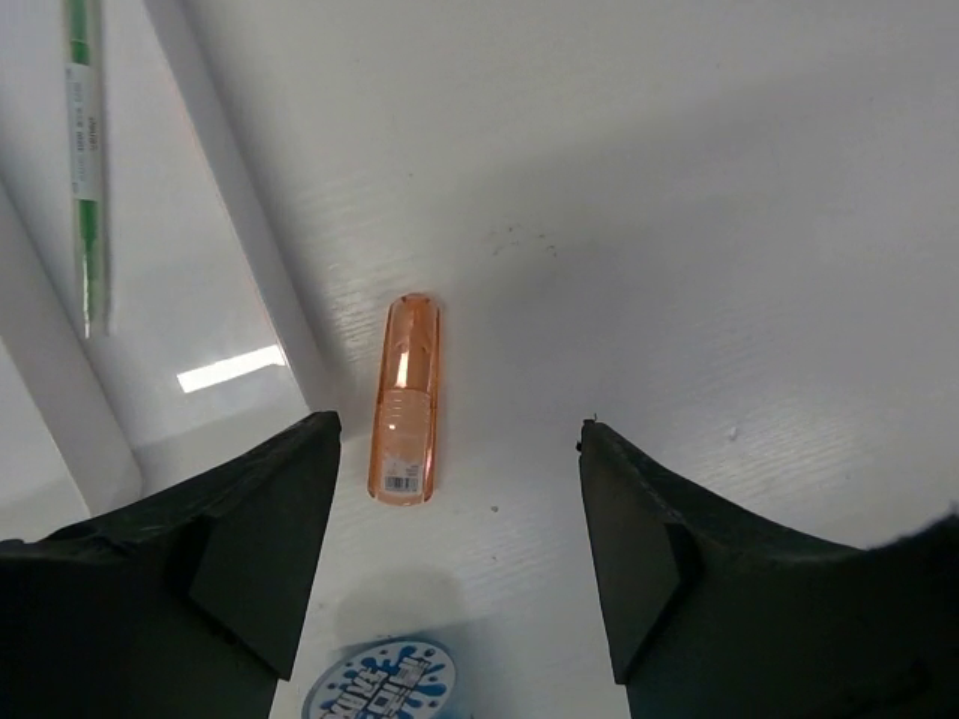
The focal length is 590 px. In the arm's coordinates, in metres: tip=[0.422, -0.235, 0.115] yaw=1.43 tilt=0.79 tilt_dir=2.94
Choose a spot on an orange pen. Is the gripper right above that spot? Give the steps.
Orange pen: at (405, 423)
Spot straight below the gripper: (451, 383)
Error right in the picture ≈ -0.019 m
Error up in the picture ≈ -0.016 m
Picture right, in the arm's axes = (cos(yaw), sin(yaw)) = (cos(1.43), sin(1.43)) = (0.140, 0.990)
Picture up, in the arm's axes = (-sin(yaw), cos(yaw)) = (-0.990, 0.140)
Move = error right * picture right + error up * picture up = -0.019 * (0.140, 0.990) + (-0.016) * (-0.990, 0.140) = (0.013, -0.021) m
New position = tip + move = (0.422, -0.235) + (0.013, -0.021) = (0.435, -0.256) m
Distance to move = sqrt(0.013^2 + (-0.021)^2) = 0.025 m
Lined up (within 0.02 m)? 0.025 >= 0.02, so no
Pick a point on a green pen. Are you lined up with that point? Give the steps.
Green pen: at (78, 93)
Spot straight below the gripper: (451, 383)
Error right in the picture ≈ -0.142 m
Error up in the picture ≈ 0.110 m
Picture right, in the arm's axes = (cos(yaw), sin(yaw)) = (cos(1.43), sin(1.43)) = (0.140, 0.990)
Picture up, in the arm's axes = (-sin(yaw), cos(yaw)) = (-0.990, 0.140)
Move = error right * picture right + error up * picture up = -0.142 * (0.140, 0.990) + 0.110 * (-0.990, 0.140) = (-0.129, -0.125) m
New position = tip + move = (0.422, -0.235) + (-0.129, -0.125) = (0.293, -0.360) m
Distance to move = sqrt((-0.129)^2 + (-0.125)^2) = 0.180 m
Lined up (within 0.02 m)? 0.180 >= 0.02, so no
